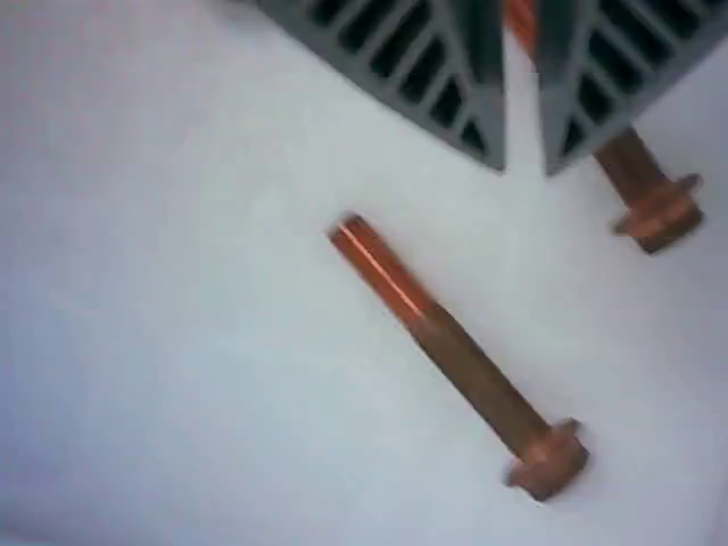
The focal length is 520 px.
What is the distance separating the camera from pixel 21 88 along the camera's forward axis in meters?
0.234
